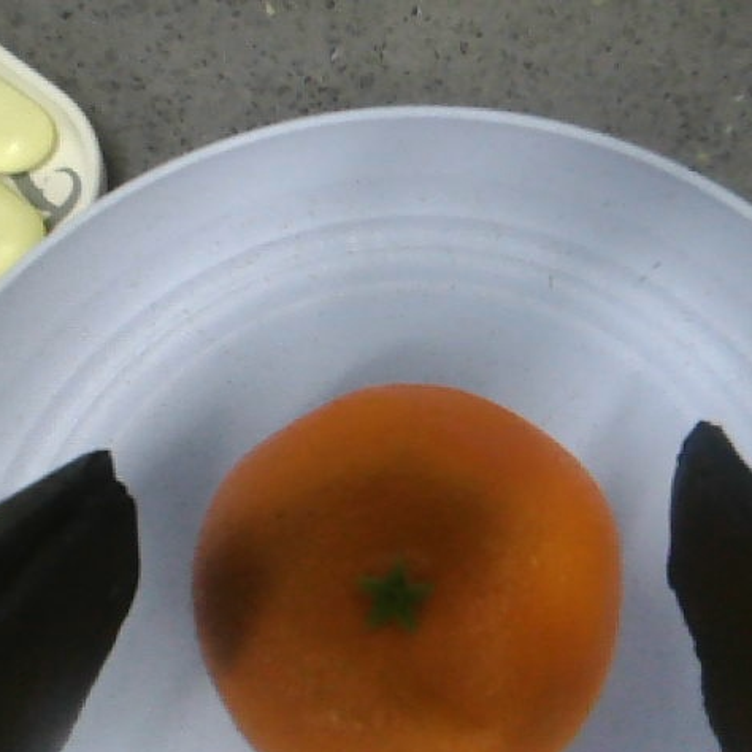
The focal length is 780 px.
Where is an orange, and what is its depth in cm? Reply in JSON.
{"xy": [406, 567], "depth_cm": 11.4}
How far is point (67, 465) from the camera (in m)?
0.09
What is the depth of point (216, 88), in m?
0.22
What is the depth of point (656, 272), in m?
0.18
